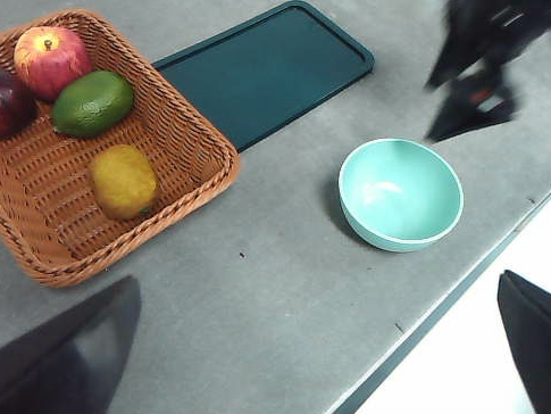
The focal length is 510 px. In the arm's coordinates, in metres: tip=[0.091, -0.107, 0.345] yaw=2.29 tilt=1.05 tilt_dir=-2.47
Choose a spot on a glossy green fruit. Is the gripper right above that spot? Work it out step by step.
Glossy green fruit: at (92, 101)
Where the gripper would land: below the picture
Error right in the picture: about -0.203 m
Error up in the picture: about 0.312 m
Picture right, in the arm's axes = (cos(yaw), sin(yaw)) = (cos(2.29), sin(2.29)) = (-0.659, 0.752)
Picture up, in the arm's axes = (-sin(yaw), cos(yaw)) = (-0.752, -0.659)
Move = error right * picture right + error up * picture up = -0.203 * (-0.659, 0.752) + 0.312 * (-0.752, -0.659) = (-0.101, -0.358) m
Goal = tip + move = (0.091, -0.107) + (-0.101, -0.358) = (-0.010, -0.465) m
Length of the move = sqrt((-0.101)^2 + (-0.358)^2) = 0.372 m
Lined up (within 0.02 m)? 0.372 >= 0.02, so no
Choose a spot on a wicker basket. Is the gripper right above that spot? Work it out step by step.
Wicker basket: at (28, 220)
Where the gripper would land: below the picture
Error right in the picture: about -0.235 m
Error up in the picture: about 0.198 m
Picture right, in the arm's axes = (cos(yaw), sin(yaw)) = (cos(2.29), sin(2.29)) = (-0.659, 0.752)
Picture up, in the arm's axes = (-sin(yaw), cos(yaw)) = (-0.752, -0.659)
Move = error right * picture right + error up * picture up = -0.235 * (-0.659, 0.752) + 0.198 * (-0.752, -0.659) = (0.006, -0.307) m
Goal = tip + move = (0.091, -0.107) + (0.006, -0.307) = (0.097, -0.414) m
Length of the move = sqrt(0.006^2 + (-0.307)^2) = 0.307 m
Lined up (within 0.02 m)? 0.307 >= 0.02, so no
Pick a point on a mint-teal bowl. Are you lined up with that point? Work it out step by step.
Mint-teal bowl: at (386, 229)
Where the gripper would land: below the picture
Error right in the picture: about 0.092 m
Error up in the picture: about 0.228 m
Picture right, in the arm's axes = (cos(yaw), sin(yaw)) = (cos(2.29), sin(2.29)) = (-0.659, 0.752)
Picture up, in the arm's axes = (-sin(yaw), cos(yaw)) = (-0.752, -0.659)
Move = error right * picture right + error up * picture up = 0.092 * (-0.659, 0.752) + 0.228 * (-0.752, -0.659) = (-0.232, -0.081) m
Goal = tip + move = (0.091, -0.107) + (-0.232, -0.081) = (-0.141, -0.188) m
Length of the move = sqrt((-0.232)^2 + (-0.081)^2) = 0.246 m
Lined up (within 0.02 m)? 0.246 >= 0.02, so no
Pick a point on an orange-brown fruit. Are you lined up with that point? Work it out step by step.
Orange-brown fruit: at (125, 181)
Where the gripper would land: below the picture
Error right in the picture: about -0.153 m
Error up in the picture: about 0.224 m
Picture right, in the arm's axes = (cos(yaw), sin(yaw)) = (cos(2.29), sin(2.29)) = (-0.659, 0.752)
Picture up, in the arm's axes = (-sin(yaw), cos(yaw)) = (-0.752, -0.659)
Move = error right * picture right + error up * picture up = -0.153 * (-0.659, 0.752) + 0.224 * (-0.752, -0.659) = (-0.068, -0.263) m
Goal = tip + move = (0.091, -0.107) + (-0.068, -0.263) = (0.023, -0.370) m
Length of the move = sqrt((-0.068)^2 + (-0.263)^2) = 0.272 m
Lined up (within 0.02 m)? 0.272 >= 0.02, so no
